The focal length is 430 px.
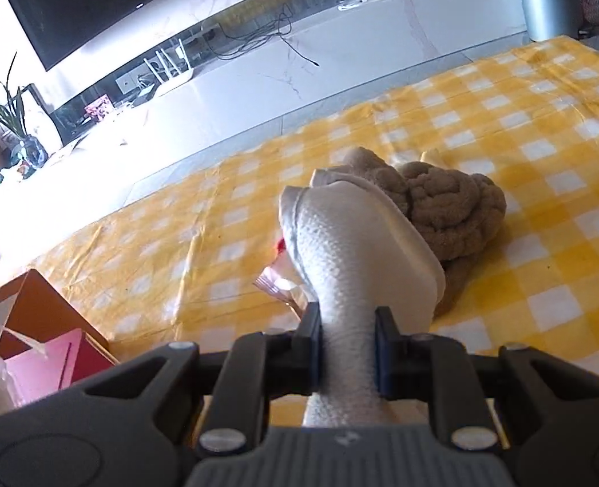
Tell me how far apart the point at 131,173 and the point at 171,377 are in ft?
6.563

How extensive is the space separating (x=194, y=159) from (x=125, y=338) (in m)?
1.481

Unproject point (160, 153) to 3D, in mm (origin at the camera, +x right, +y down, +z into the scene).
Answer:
(-632, -393, 1834)

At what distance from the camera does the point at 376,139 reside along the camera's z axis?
1.552 ft

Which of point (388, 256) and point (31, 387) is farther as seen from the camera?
point (31, 387)

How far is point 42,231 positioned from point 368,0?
2.016 meters

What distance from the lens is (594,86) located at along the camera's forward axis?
368 millimetres

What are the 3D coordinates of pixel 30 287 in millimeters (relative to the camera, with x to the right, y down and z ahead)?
(-247, 43, 334)

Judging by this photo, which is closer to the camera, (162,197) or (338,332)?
(338,332)

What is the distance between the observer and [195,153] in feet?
5.981

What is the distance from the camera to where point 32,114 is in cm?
188.0

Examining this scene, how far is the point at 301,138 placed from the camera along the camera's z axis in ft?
1.807

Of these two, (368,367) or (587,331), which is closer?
(368,367)

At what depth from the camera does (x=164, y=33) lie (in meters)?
1.716

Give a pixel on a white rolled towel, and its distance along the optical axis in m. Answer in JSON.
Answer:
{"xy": [356, 252], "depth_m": 0.136}

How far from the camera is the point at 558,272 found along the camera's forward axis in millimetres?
252

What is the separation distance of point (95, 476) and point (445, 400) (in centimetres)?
5.7

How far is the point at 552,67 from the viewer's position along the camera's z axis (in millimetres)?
432
